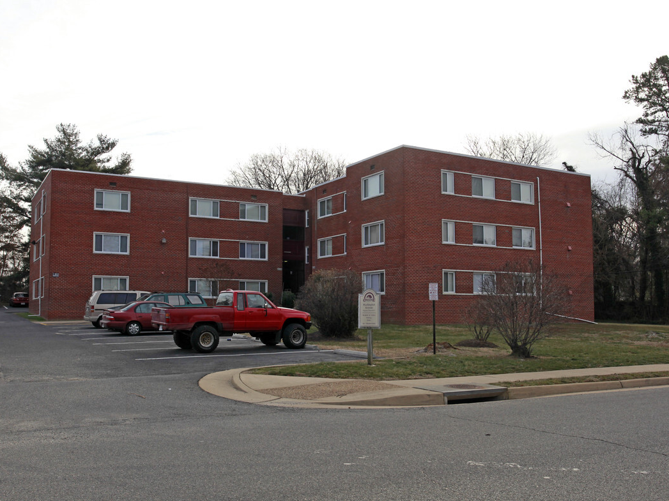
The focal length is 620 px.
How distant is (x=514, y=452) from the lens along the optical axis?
23.0 ft

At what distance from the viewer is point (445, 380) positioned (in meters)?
12.8

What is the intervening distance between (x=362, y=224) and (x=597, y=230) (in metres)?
24.1

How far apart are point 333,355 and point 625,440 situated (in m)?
10.7

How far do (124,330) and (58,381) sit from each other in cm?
1293

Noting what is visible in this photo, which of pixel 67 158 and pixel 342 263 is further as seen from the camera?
pixel 67 158

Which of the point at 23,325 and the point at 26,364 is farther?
the point at 23,325

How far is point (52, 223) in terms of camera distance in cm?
3679

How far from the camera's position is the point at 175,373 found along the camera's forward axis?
13.9 m

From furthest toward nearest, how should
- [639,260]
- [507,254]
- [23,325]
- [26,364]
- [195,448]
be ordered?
[639,260]
[507,254]
[23,325]
[26,364]
[195,448]

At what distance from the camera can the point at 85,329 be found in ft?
94.1

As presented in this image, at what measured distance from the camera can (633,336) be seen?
2647 cm

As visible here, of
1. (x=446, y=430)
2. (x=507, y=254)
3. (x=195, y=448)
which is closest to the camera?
(x=195, y=448)

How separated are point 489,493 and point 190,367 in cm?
1054

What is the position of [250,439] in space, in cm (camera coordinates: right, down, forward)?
(-103, 231, 753)

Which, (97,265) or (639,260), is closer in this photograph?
(97,265)

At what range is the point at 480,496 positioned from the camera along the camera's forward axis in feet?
17.4

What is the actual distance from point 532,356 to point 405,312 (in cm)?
1700

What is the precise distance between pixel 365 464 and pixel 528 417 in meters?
4.00

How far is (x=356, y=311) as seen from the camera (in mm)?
22589

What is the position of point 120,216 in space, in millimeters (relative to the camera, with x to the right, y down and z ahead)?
(-13648, -2199, 39036)

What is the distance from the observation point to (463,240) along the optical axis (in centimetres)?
3629

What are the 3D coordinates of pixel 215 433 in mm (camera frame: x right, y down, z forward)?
(-1521, 2345, 7872)
